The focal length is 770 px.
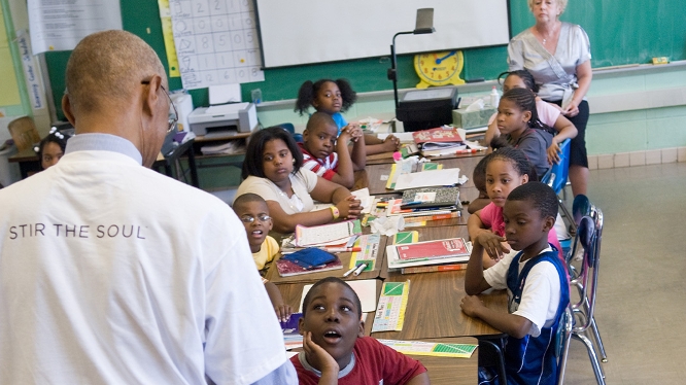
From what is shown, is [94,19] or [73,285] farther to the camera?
[94,19]

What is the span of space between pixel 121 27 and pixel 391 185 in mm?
3376

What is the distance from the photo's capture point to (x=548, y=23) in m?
5.00

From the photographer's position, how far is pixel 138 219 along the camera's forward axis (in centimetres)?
108

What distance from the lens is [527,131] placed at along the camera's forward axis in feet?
12.7

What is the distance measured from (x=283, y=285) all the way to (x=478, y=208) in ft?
3.33

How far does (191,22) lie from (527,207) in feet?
14.5

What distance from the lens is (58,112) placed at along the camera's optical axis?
641cm

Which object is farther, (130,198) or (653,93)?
(653,93)

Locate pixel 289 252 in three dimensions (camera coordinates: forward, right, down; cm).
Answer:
(302, -21, 24)

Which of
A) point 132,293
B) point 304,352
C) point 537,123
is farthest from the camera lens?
point 537,123

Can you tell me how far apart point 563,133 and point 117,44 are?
3526 millimetres

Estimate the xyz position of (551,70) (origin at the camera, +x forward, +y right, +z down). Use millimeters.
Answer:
(4999, 1346, -787)

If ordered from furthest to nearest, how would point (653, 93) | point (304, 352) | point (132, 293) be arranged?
point (653, 93) > point (304, 352) > point (132, 293)

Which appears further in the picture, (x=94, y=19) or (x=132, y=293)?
(x=94, y=19)

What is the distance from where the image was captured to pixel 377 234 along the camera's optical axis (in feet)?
10.3

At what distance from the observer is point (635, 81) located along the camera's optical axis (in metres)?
6.04

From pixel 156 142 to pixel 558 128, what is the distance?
3.57 meters

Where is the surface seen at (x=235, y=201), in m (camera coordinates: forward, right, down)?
(2.90, -0.41, 0.03)

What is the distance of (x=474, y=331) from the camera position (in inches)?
86.4

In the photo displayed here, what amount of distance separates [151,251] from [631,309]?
3.25 meters

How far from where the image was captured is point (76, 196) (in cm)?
110

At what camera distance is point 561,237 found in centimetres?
316
